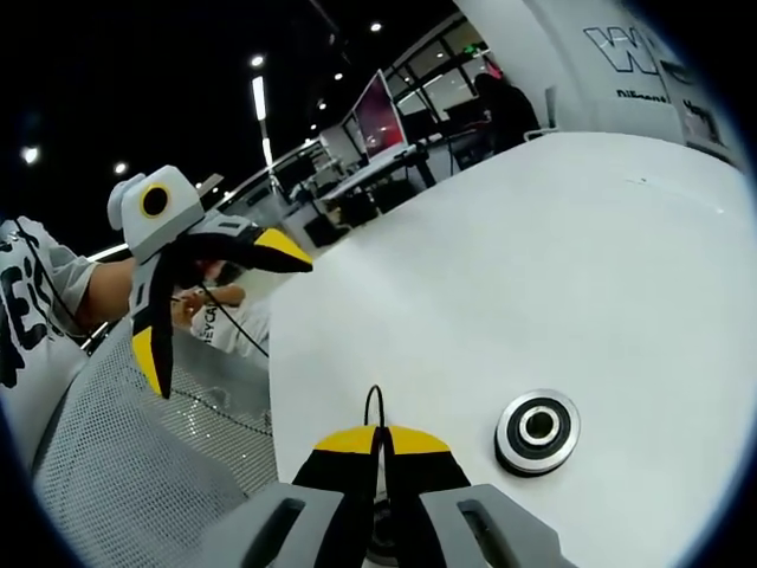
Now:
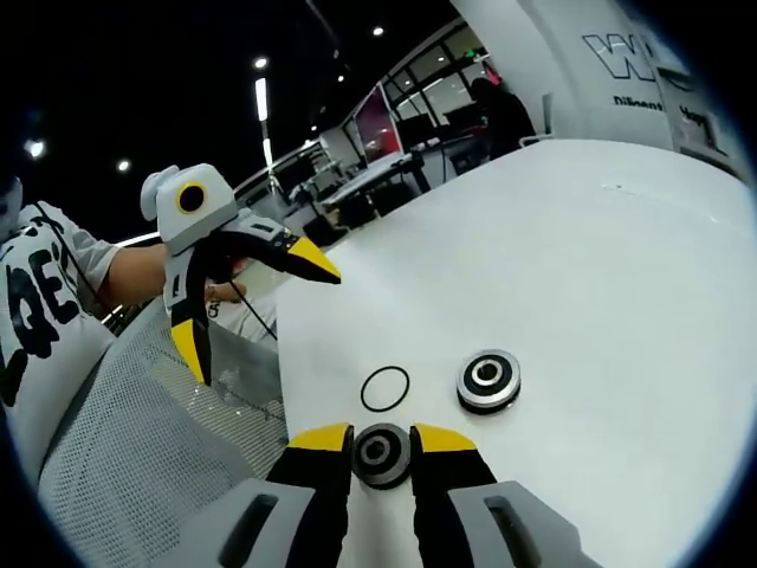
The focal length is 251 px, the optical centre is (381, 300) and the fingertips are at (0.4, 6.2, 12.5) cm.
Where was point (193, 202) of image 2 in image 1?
[157, 205]
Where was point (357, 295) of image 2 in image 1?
[357, 295]
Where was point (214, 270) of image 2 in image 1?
[184, 277]
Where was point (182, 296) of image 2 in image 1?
[144, 304]
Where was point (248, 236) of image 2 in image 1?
[215, 235]
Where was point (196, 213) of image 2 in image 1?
[161, 217]
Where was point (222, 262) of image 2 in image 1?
[190, 271]
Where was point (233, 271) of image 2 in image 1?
[205, 278]
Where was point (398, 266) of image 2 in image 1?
[399, 263]
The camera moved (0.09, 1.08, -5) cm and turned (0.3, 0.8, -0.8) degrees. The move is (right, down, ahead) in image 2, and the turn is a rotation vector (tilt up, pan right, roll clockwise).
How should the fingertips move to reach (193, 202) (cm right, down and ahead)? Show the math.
Same point in image 1: (157, 205)
Lens distortion: too large to triangulate
Depth ≈ 15.1 cm
Right of the camera ≈ -15.4 cm
Down from the camera ≈ -8.0 cm
From the fingertips = (right, down, depth) - fingertips = (-15.4, -8.0, 15.1) - (0.4, 6.2, 12.5) = (-15.8, -14.2, 2.6) cm
Between the fingers? no
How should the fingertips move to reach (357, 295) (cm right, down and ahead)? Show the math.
Same point in image 1: (357, 295)
Lens distortion: small
Without the rotation = (357, 295) rotated by (-0.3, -0.8, 0.8) degrees = (354, 296)
Disparity in x = 354 - 357 = -3 px, too small to triangulate
Depth ≈ 33.4 cm
Right of the camera = (x - centre x) × depth / focal length = (357 - 381) × 33.4 / 251 = -3.2 cm
Down from the camera = (y - centre y) × depth / focal length = (295 - 300) × 33.4 / 251 = -0.7 cm
From the fingertips = (right, down, depth) - fingertips = (-3.2, -0.7, 33.4) - (0.4, 6.2, 12.5) = (-3.6, -6.9, 20.9) cm
Between the fingers? no
